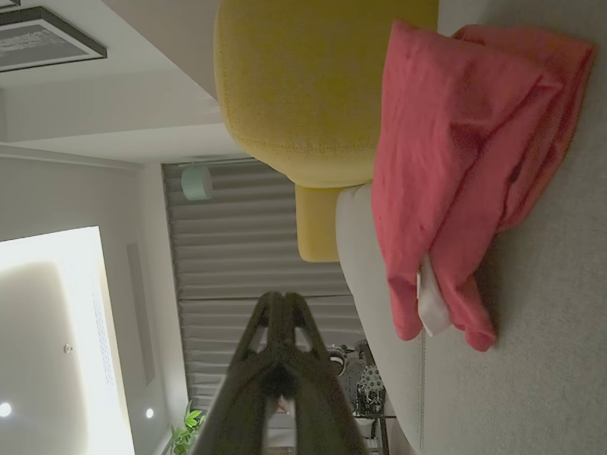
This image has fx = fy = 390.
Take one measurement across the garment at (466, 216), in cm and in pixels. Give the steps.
True span ≈ 18.8 cm
Edges: (451, 321), (494, 27)
Span in the image = sqrt((494 - 451)^2 + (321 - 27)^2) = 297 px
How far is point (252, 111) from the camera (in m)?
0.593
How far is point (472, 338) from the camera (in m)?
0.276
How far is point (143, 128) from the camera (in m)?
1.932
